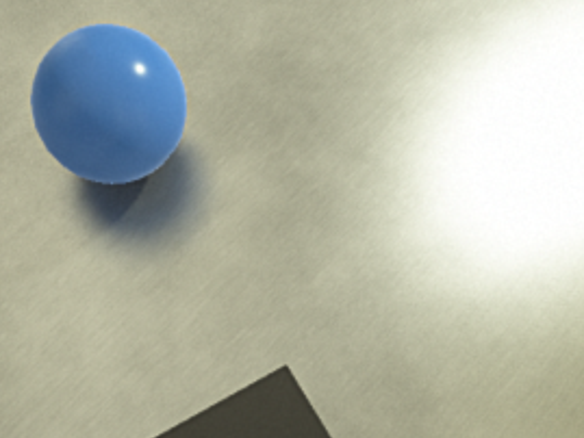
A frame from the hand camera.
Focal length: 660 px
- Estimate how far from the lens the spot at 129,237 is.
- That's 28 centimetres.
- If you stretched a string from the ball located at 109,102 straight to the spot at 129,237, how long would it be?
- My estimate is 6 centimetres.
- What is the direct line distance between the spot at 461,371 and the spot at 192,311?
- Straight line: 11 centimetres.
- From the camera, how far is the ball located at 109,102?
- Its depth is about 24 centimetres.
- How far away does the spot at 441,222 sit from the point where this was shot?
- About 29 centimetres from the camera.
